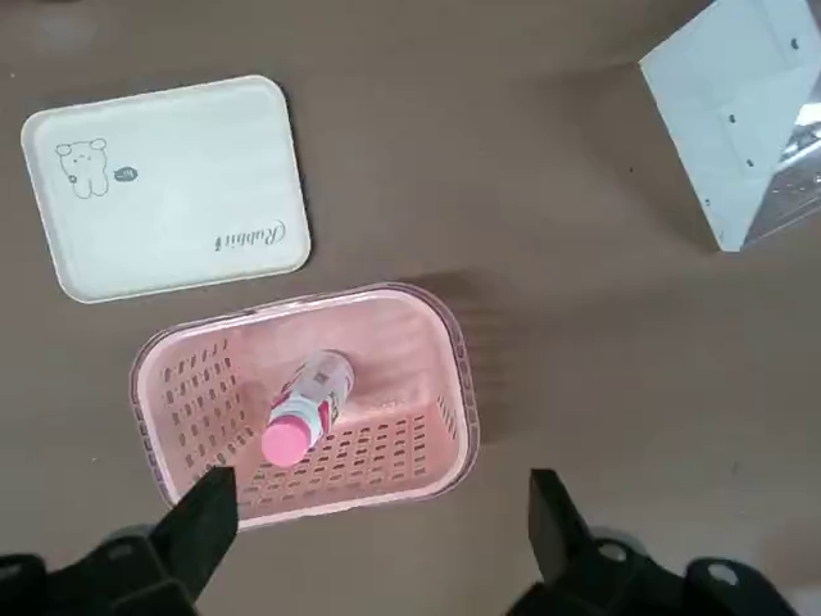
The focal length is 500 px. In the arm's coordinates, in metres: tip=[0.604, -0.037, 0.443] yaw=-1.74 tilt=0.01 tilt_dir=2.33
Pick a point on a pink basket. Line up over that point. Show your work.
Pink basket: pixel (443, 372)
Where the gripper would land: (415, 306)
Gap right in the image ≈ 0.028 m
Gap up in the image ≈ -0.043 m
Image right, in the arm's axes = (cos(yaw), sin(yaw)) = (cos(-1.74), sin(-1.74)) = (-0.168, -0.986)
Image up, in the arm's axes = (-sin(yaw), cos(yaw)) = (0.986, -0.168)
Move = gap right × image right + gap up × image up = 0.028 × (-0.168, -0.986) + (-0.043) × (0.986, -0.168) = (-0.047, -0.020) m
Target = tip + move = (0.604, -0.037) + (-0.047, -0.020) = (0.557, -0.057) m
Distance to move = √((-0.047)² + (-0.020)²) = 0.051 m
Lined up before moving (within 0.02 m)? 0.051 ≥ 0.02, so no
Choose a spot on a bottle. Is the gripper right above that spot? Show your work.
Bottle: pixel (304, 408)
Where the gripper would land: (415, 306)
Gap right in the image ≈ -0.094 m
Gap up in the image ≈ -0.068 m
Image right, in the arm's axes = (cos(yaw), sin(yaw)) = (cos(-1.74), sin(-1.74)) = (-0.168, -0.986)
Image up, in the arm's axes = (-sin(yaw), cos(yaw)) = (0.986, -0.168)
Move = gap right × image right + gap up × image up = -0.094 × (-0.168, -0.986) + (-0.068) × (0.986, -0.168) = (-0.051, 0.104) m
Target = tip + move = (0.604, -0.037) + (-0.051, 0.104) = (0.553, 0.067) m
Distance to move = √((-0.051)² + 0.104²) = 0.116 m
Lined up (within 0.02 m)? 0.116 ≥ 0.02, so no
